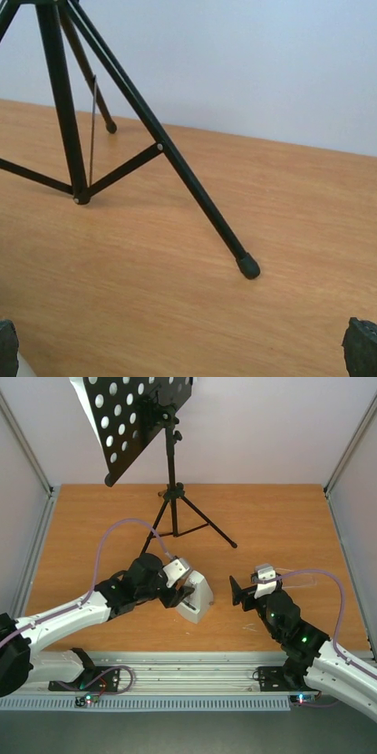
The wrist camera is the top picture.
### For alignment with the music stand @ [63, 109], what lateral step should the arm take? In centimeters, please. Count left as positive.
+11.9

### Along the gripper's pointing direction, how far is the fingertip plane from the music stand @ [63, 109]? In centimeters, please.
30.0

